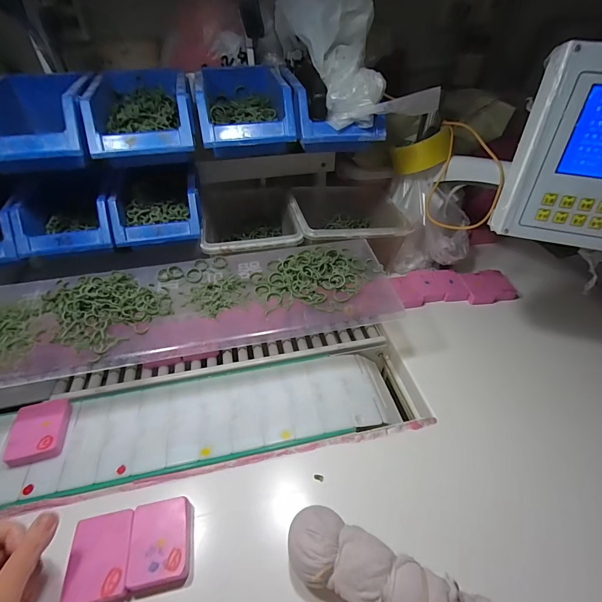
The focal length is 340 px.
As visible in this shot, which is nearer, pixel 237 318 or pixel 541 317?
pixel 237 318

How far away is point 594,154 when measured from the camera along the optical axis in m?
0.352

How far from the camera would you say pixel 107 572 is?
315 millimetres

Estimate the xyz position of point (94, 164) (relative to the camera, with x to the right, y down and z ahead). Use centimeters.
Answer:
(-31.6, -20.8, 52.3)

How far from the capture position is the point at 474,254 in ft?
2.424

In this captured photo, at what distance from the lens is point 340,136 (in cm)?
47.6

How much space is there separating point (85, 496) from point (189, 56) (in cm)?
65.2

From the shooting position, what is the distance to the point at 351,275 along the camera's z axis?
1.592 ft

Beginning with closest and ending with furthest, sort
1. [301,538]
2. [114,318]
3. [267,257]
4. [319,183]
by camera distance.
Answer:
[301,538]
[114,318]
[267,257]
[319,183]

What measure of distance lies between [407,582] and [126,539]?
26.3cm

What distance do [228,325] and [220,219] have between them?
0.318 metres

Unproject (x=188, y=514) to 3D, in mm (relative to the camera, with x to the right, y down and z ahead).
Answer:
(-116, 221, 353)

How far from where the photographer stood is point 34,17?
59.3 centimetres

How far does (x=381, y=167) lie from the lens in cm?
62.0

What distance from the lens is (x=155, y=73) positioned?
1.653 ft

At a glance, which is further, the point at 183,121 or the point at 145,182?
the point at 145,182

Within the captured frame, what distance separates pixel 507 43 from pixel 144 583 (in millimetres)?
1182

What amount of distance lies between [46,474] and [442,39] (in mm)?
1109

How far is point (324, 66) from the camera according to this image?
0.477 m

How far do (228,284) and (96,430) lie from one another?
9.58 inches

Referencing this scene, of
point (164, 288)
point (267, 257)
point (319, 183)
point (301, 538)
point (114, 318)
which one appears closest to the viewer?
point (301, 538)

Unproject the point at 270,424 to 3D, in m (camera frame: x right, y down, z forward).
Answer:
(-0.038, 0.155, 0.429)

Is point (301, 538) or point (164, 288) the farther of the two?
point (164, 288)
